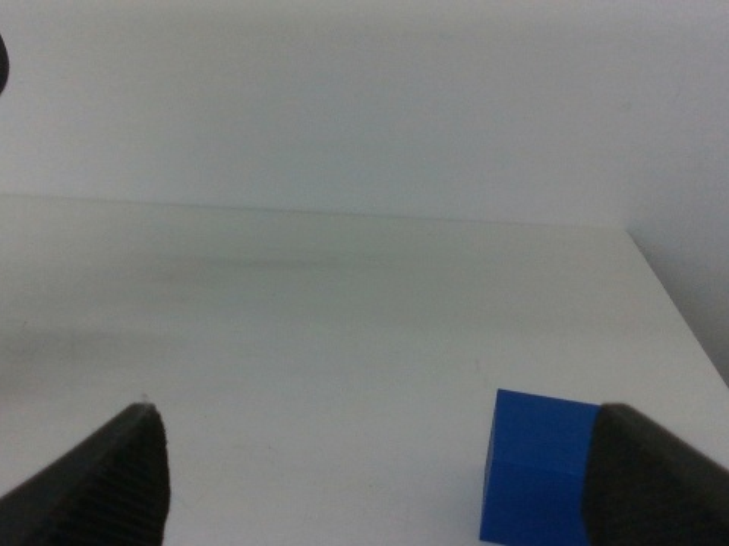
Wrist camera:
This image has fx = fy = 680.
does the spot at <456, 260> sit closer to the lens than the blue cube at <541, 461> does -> No.
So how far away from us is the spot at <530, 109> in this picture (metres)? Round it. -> 0.60 metres.
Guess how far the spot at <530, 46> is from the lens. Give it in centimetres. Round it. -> 57 centimetres.
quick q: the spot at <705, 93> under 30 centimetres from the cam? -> No.
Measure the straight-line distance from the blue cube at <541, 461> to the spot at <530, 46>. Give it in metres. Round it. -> 0.40 metres.
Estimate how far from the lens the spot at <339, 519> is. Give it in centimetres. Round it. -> 32 centimetres.
